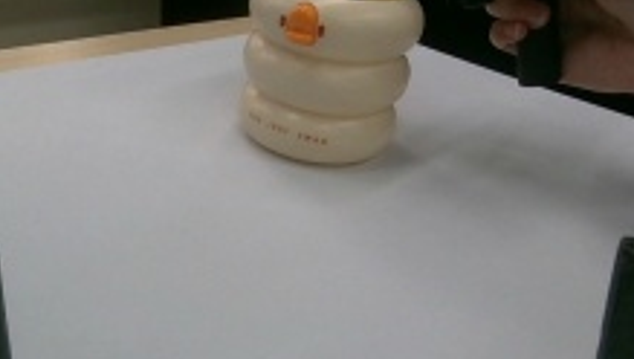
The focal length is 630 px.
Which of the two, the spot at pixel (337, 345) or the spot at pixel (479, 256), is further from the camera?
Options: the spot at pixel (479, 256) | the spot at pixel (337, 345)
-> the spot at pixel (479, 256)
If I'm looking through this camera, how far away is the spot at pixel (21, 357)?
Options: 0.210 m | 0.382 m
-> 0.210 m
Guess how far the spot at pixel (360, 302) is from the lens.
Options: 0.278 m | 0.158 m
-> 0.278 m
